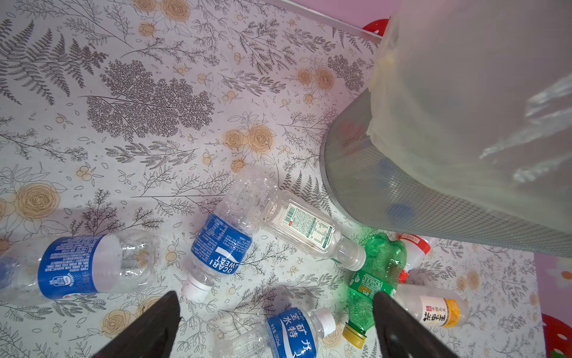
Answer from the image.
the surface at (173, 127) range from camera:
28.5cm
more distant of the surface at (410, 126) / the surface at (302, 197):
the surface at (302, 197)
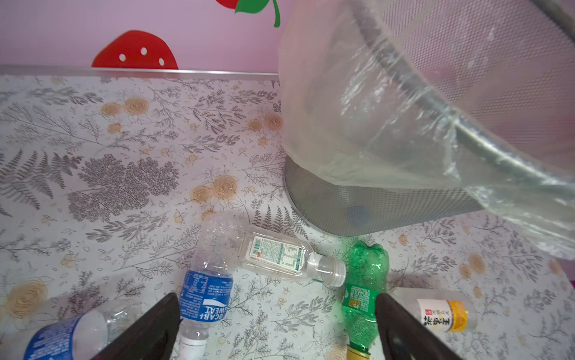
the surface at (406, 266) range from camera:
38.4cm
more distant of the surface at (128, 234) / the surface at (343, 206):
the surface at (128, 234)
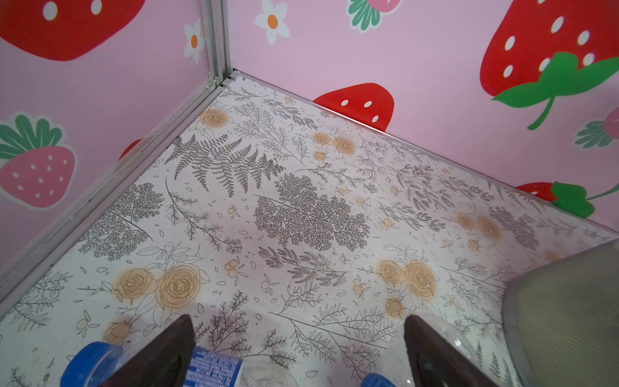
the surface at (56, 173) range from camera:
23.8cm
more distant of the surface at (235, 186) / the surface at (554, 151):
the surface at (554, 151)
